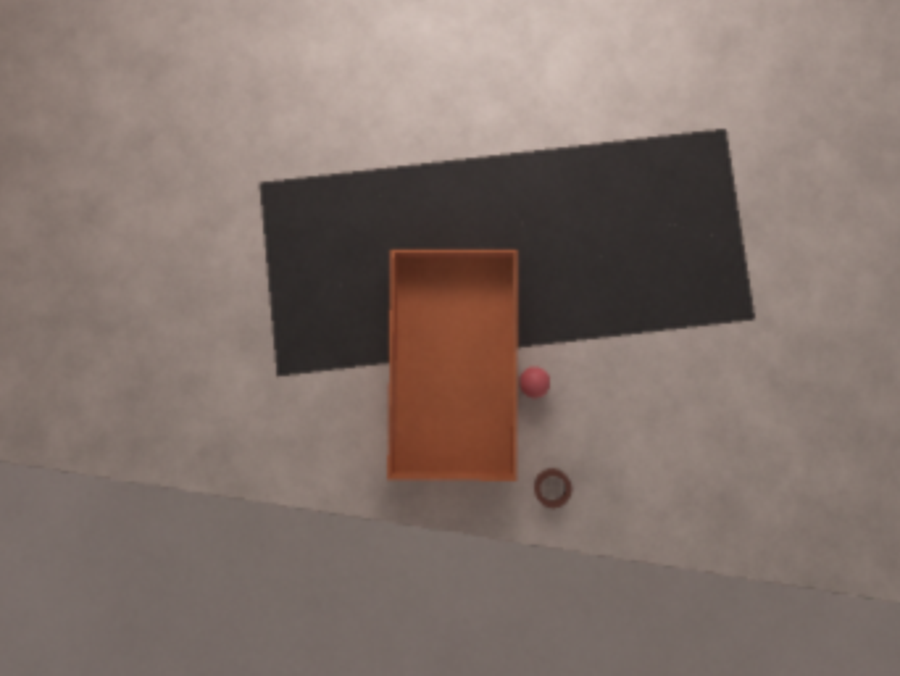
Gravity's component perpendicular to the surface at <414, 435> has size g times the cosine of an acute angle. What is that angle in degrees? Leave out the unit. 0
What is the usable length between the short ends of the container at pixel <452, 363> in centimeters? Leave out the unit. 27.6
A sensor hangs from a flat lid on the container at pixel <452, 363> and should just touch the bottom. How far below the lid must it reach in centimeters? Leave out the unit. 4.8
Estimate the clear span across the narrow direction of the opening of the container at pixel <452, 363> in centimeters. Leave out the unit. 15.0
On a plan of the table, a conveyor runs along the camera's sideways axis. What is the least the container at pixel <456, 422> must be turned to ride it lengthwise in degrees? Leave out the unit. 89
